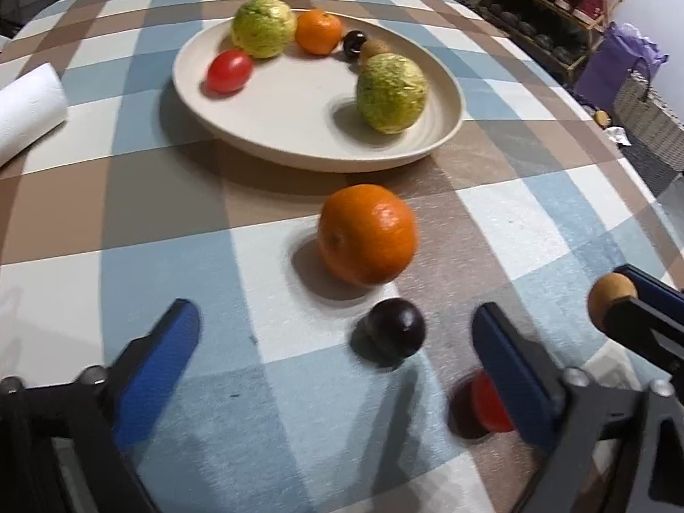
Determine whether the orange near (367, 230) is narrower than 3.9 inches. yes
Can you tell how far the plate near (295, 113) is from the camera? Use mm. 244 millimetres.
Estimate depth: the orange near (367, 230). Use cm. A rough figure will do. It's 15 centimetres away.
